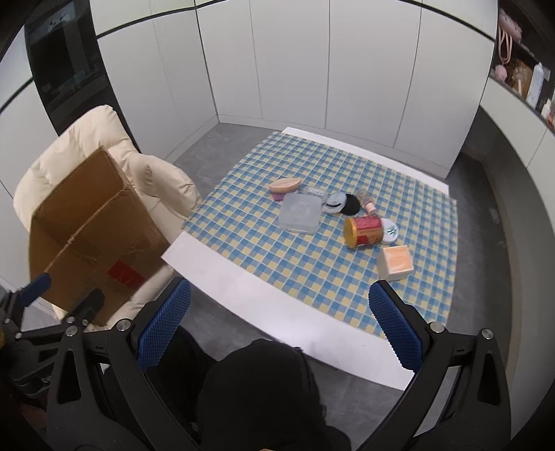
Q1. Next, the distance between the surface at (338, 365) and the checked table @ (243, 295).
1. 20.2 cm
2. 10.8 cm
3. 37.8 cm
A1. 1

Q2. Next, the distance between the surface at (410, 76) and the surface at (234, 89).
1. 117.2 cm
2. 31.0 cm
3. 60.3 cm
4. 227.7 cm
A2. 1

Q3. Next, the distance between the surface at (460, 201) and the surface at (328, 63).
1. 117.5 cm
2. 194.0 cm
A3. 1

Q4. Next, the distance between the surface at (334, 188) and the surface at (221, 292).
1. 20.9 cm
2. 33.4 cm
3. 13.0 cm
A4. 2

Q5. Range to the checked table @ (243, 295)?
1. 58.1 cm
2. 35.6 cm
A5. 2

